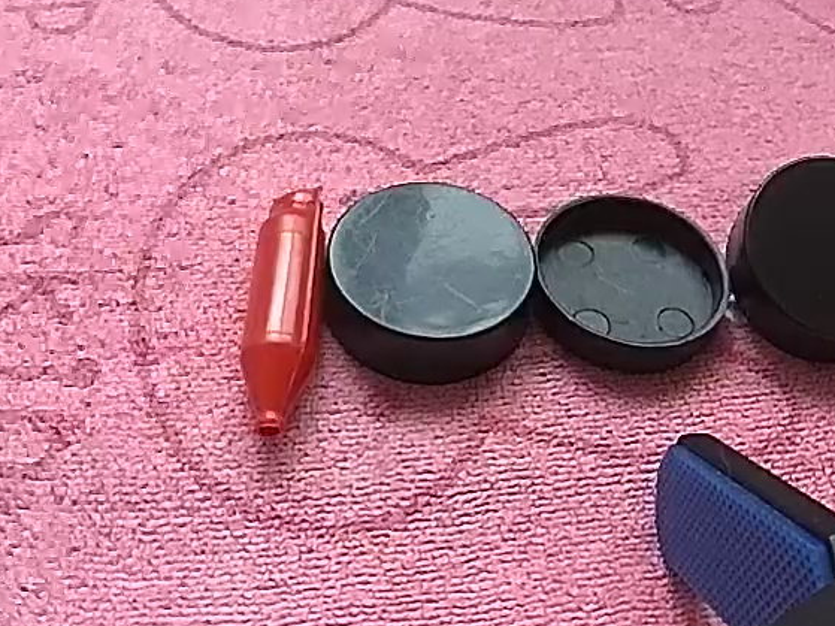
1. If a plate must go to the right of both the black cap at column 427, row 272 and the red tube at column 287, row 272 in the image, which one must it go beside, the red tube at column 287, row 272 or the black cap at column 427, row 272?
The black cap.
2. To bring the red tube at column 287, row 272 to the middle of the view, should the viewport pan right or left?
Left.
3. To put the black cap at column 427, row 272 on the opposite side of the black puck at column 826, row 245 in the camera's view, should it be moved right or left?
Right.
